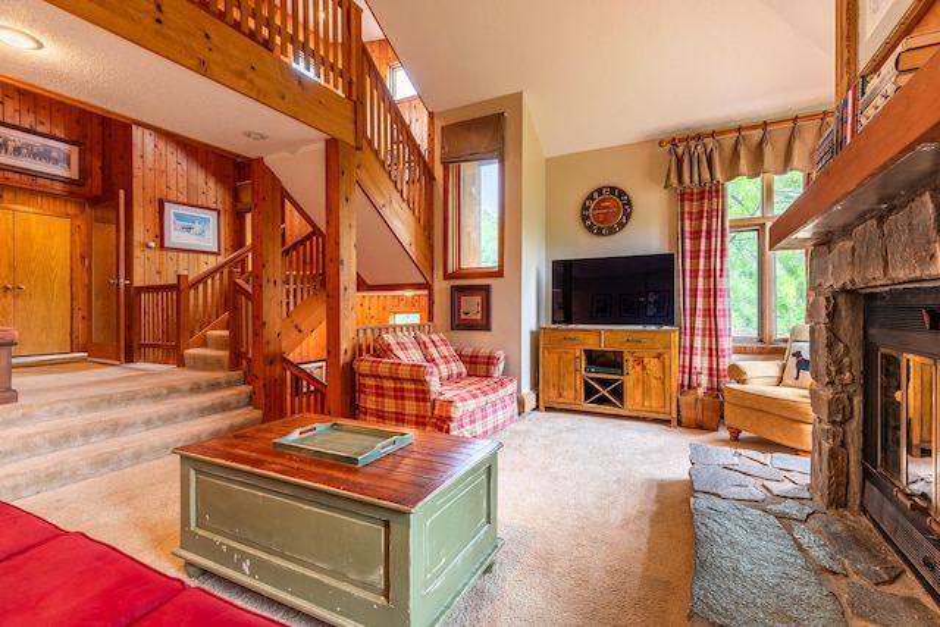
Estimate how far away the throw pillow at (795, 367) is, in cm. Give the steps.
Edges: (797, 340), (796, 387)
Physical size ≈ 36.6 cm
Size in pixels = sqrt((797 - 796)^2 + (387 - 340)^2) = 47 px
Focal length ≈ 430 px
Depth = focal length * physical size / size in pixels = 430 * 36.6 / 47 = 334.9 cm
